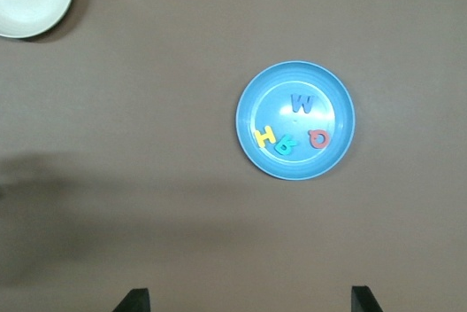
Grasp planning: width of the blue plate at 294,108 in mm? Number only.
197
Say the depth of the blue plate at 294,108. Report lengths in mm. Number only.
588
